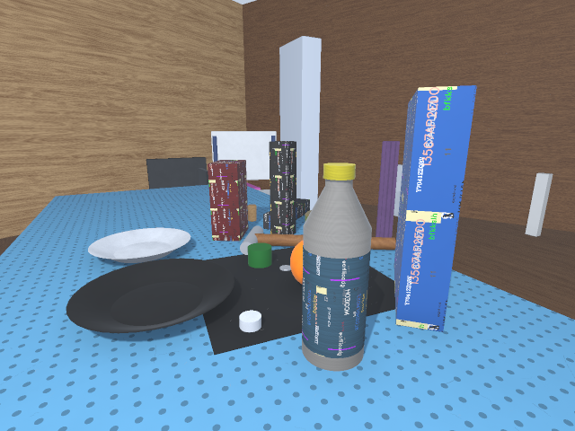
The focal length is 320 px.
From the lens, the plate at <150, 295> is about 46.1 cm away.
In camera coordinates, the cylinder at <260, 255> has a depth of 55.8 cm.
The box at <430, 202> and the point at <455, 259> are 212.9 cm apart.
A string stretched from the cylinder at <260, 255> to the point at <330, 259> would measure 27.9 cm.
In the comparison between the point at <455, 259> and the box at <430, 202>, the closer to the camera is the box at <430, 202>.
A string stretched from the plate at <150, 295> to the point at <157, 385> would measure 17.9 cm.
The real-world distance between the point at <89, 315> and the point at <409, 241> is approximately 39.3 cm.
